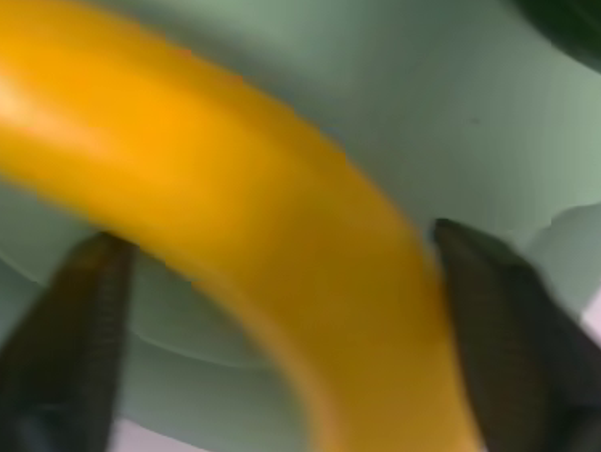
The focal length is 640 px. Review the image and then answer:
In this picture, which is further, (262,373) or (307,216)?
(262,373)

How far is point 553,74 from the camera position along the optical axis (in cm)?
15.8

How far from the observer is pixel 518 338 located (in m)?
0.095

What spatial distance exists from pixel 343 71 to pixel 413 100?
1.9 centimetres

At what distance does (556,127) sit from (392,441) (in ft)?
0.289

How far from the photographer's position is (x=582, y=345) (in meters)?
0.092

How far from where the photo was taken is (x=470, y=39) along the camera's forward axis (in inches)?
5.90

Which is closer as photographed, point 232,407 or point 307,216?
point 307,216

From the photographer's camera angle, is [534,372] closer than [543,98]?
Yes

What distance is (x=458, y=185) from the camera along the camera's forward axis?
15.6cm

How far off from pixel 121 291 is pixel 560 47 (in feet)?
0.377

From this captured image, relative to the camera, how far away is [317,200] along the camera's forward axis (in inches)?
4.28

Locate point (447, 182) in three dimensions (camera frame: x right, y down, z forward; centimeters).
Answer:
(3.5, -1.1, 15.5)

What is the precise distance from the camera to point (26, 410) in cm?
7.4

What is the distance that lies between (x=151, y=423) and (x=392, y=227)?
0.071 meters

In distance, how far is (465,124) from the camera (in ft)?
0.504

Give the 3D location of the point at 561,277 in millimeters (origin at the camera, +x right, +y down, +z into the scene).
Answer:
(65, 13, 166)

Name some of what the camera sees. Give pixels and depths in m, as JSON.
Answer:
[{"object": "banana", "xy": [209, 187], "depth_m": 0.103}]
